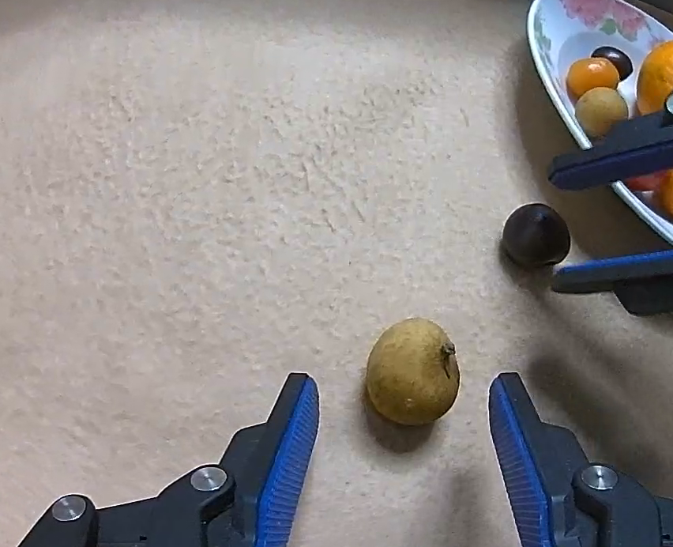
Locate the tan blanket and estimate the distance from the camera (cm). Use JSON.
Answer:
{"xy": [99, 178], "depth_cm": 14.8}

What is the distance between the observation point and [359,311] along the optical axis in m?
0.149

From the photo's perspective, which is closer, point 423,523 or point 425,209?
point 423,523

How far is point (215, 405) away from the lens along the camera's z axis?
13.0 cm

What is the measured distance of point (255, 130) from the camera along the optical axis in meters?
0.167

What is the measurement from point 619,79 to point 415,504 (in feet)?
0.743

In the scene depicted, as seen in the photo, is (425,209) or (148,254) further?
(425,209)

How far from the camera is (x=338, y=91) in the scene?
0.179 metres

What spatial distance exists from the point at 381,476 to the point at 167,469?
0.060m

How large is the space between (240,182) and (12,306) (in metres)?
0.086

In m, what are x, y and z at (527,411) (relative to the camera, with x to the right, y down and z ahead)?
(0.040, 0.030, 0.094)

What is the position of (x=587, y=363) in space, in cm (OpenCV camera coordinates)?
(8.9, 3.3, 15.6)

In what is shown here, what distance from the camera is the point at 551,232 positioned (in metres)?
0.155

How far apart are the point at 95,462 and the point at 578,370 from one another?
0.159 meters

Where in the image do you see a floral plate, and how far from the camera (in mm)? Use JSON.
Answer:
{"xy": [552, 13], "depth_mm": 199}

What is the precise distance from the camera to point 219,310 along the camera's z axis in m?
0.141

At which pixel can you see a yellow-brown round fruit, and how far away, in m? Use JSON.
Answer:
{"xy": [414, 371], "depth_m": 0.122}

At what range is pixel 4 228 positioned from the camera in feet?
0.441

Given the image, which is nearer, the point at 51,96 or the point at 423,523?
the point at 423,523

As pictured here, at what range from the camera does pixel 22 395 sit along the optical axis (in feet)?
0.388
